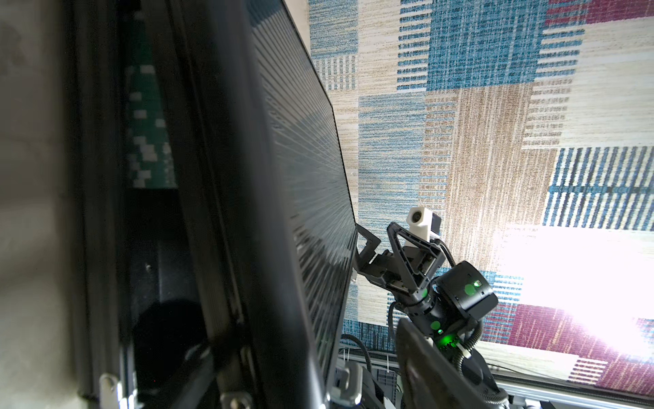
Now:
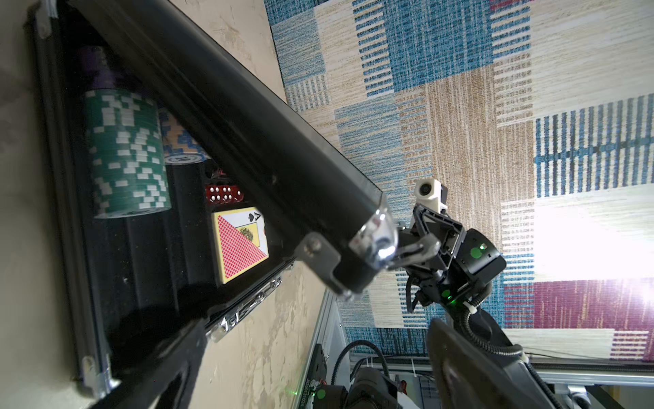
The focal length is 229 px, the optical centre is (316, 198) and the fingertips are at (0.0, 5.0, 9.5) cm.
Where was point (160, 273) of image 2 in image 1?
[185, 261]
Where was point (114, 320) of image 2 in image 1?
[133, 318]
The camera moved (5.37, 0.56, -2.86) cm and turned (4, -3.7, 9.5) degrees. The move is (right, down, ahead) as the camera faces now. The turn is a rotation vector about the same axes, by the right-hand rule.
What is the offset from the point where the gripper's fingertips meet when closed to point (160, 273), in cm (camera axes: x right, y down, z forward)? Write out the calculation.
Match in image 1: (185, 261)
Lens distortion: small
Corrected for the turn = (185, 261) rotated by (-4, 3.7, -9.5) degrees = (214, 296)
Shift in x = 214 - 160 = 54 px
Pixels from centre = 214 - 316 = -102 px
Depth = (focal length * move right - pixels from centre * move ahead) / shift = (229 * 5.37 - (-102) * (-2.86)) / 54 = (1229.73 - 291.72) / 54 = 938.01 / 54 = 17.4 cm
Right of the camera: about -11.9 cm
Down from the camera: about 5.3 cm
From the fingertips = (right, down, depth) - fingertips = (-11.9, 5.3, 17.4) - (0.0, 5.0, 9.5) = (-11.9, 0.3, 7.9) cm
Between the fingers? no
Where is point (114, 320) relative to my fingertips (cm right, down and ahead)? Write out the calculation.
Match in image 1: (133, 318)
Lens distortion: small
Corrected for the turn = (133, 318) rotated by (-4, 3.7, -9.5) degrees = (172, 361)
Shift in x = 172 - 114 = 58 px
Pixels from centre = 172 - 316 = -144 px
Depth = (focal length * move right - pixels from centre * move ahead) / shift = (229 * 5.37 - (-144) * (-2.86)) / 58 = (1229.73 - 411.84) / 58 = 817.89 / 58 = 14.1 cm
Right of the camera: about -12.5 cm
Down from the camera: about 7.0 cm
From the fingertips = (right, down, depth) - fingertips = (-12.5, 7.0, 14.1) - (0.0, 5.0, 9.5) = (-12.5, 2.0, 4.6) cm
Between the fingers? no
